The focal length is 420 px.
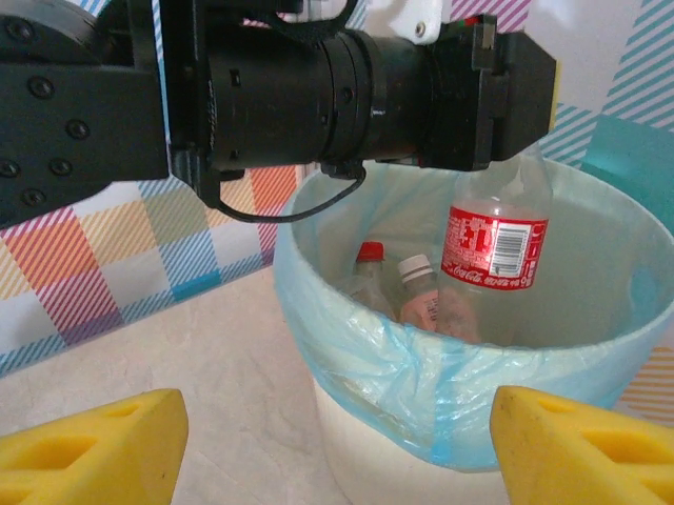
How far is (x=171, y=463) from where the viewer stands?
8.5 cm

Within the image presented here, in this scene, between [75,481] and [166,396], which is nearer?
[75,481]

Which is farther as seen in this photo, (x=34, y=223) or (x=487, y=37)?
(x=34, y=223)

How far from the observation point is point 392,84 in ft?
0.569

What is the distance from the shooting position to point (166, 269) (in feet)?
2.255

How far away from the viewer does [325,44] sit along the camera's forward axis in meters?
0.158

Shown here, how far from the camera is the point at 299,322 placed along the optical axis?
0.848 feet

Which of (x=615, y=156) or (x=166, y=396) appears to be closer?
(x=166, y=396)

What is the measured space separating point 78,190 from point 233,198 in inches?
22.50

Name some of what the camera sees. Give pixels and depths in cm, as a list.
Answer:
- red-capped bottle (370, 275): 38.9 cm
- red label (495, 248): 25.4 cm

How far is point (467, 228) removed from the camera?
10.30 inches

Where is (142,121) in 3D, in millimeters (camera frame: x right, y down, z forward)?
(-59, -41, 127)

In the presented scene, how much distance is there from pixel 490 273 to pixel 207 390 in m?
0.406

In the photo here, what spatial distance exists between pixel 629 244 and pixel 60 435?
1.188 feet

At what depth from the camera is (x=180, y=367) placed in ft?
1.829

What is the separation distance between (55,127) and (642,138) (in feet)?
1.280

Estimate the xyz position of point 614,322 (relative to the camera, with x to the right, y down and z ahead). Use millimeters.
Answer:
(216, 53, 314)

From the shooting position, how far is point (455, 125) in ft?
0.603
